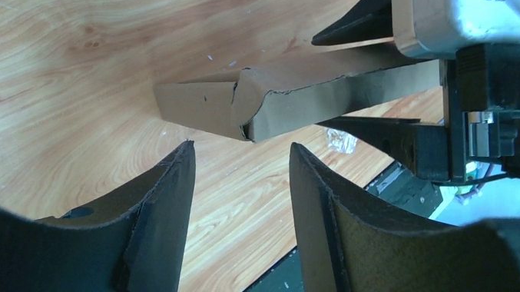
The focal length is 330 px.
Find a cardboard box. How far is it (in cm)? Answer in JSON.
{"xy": [253, 103], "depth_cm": 16.1}
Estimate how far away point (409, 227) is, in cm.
6.3
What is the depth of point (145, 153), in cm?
27.5
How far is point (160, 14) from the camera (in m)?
0.28
